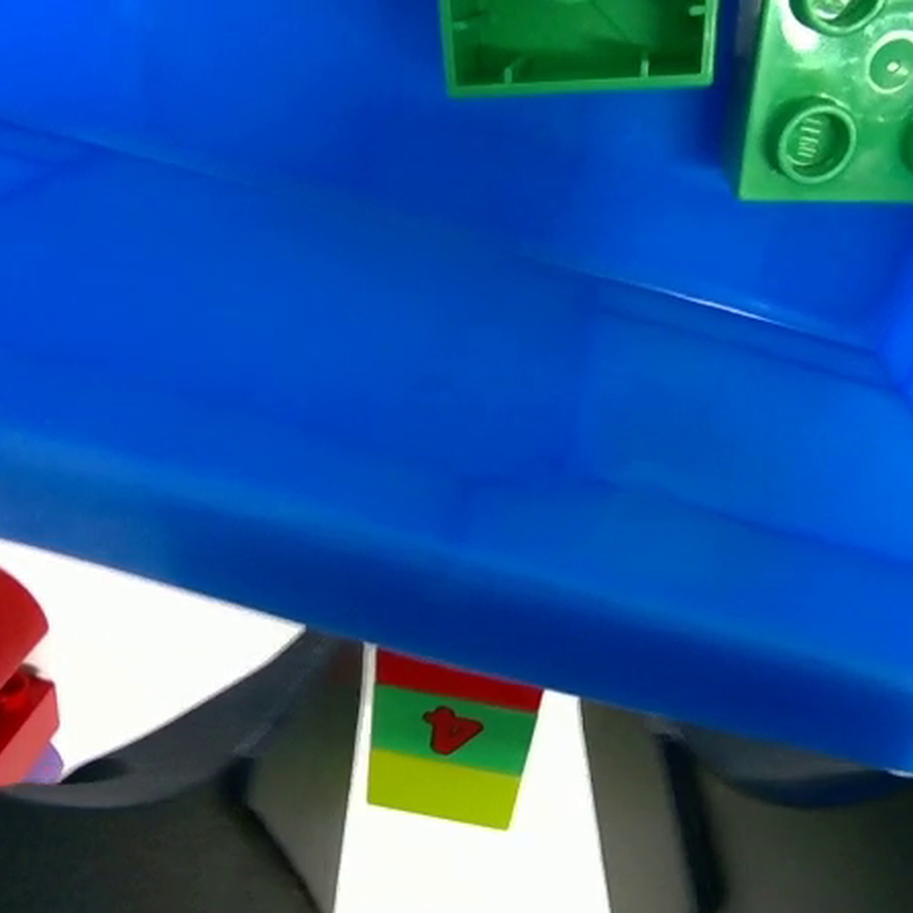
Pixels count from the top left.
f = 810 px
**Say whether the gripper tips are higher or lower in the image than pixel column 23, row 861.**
higher

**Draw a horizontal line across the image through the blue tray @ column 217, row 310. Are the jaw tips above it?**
no

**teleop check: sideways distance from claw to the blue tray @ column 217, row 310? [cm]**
2.7 to the left

